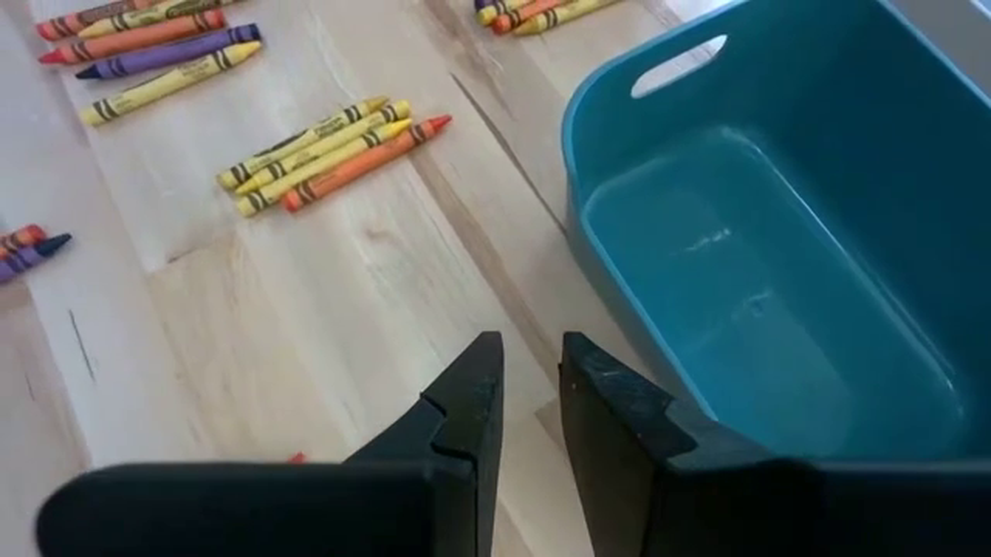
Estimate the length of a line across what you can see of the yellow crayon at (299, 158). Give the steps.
Physical size ≈ 9.1 cm
Edges: (237, 188), (409, 106)
Size in pixels = sqrt((409 - 237)^2 + (188 - 106)^2) = 191 px
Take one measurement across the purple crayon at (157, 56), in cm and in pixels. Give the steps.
Physical size ≈ 9.2 cm
Edges: (76, 76), (258, 32)
Size in pixels = sqrt((258 - 76)^2 + (76 - 32)^2) = 187 px
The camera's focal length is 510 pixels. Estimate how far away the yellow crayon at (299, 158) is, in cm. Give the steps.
Distance = focal length * physical size / size in pixels = 510 * 9.1 / 191 = 24.3 cm
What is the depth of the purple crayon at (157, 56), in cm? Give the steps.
Distance = focal length * physical size / size in pixels = 510 * 9.2 / 187 = 25.1 cm
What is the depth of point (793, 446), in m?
0.210
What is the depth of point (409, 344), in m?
0.223
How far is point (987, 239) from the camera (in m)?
0.191
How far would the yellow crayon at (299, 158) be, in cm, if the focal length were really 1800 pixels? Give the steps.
Distance = focal length * physical size / size in pixels = 1800 * 9.1 / 191 = 85.8 cm
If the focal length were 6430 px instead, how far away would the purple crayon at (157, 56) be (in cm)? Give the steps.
Distance = focal length * physical size / size in pixels = 6430 * 9.2 / 187 = 316.3 cm
